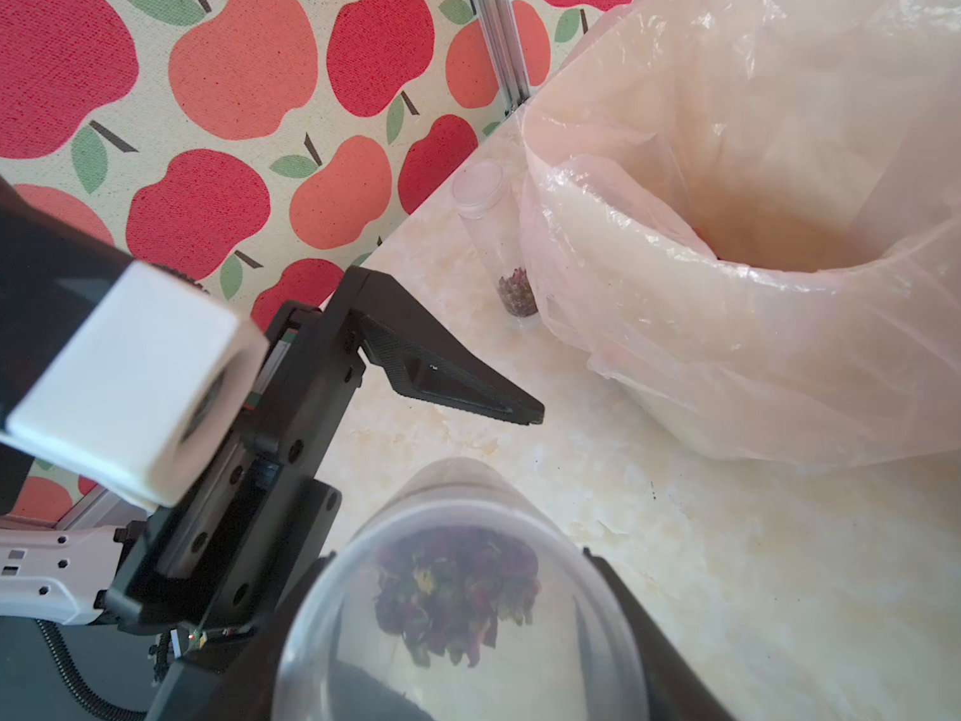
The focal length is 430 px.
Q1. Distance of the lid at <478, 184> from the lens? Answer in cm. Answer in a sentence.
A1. The lid at <478, 184> lies at roughly 39.0 cm from the camera.

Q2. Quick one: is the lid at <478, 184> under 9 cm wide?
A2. yes

